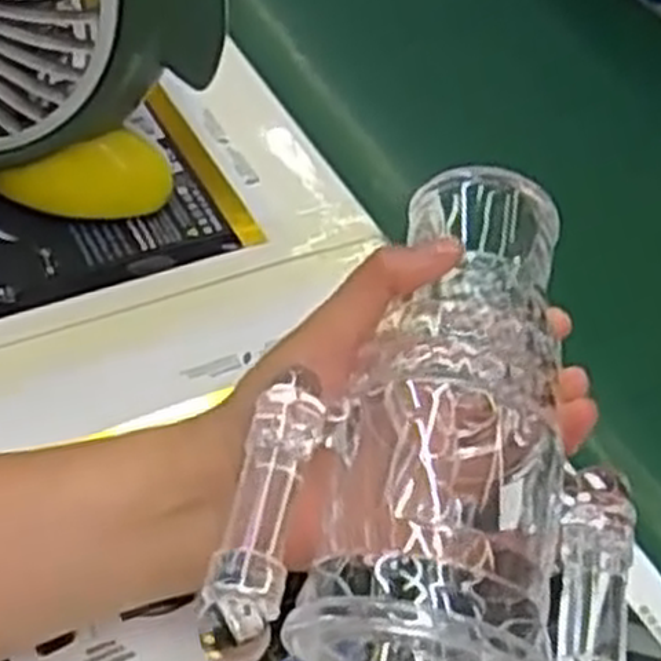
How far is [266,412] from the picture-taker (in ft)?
1.111

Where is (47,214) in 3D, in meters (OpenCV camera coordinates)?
(-0.140, -0.057, 0.516)

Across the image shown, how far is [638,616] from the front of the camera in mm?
419

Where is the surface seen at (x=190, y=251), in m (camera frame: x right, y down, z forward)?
(-0.069, -0.039, 0.519)

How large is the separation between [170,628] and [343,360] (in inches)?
4.80

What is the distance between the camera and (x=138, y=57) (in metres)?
0.471

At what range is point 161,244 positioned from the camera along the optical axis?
521mm

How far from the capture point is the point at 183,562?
360 millimetres

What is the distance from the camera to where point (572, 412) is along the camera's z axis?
1.187 ft

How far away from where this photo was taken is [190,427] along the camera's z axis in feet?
1.207

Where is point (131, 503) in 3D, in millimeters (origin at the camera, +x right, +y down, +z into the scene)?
(-67, 57, 353)

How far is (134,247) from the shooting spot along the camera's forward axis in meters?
0.519

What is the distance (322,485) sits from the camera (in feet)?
1.137
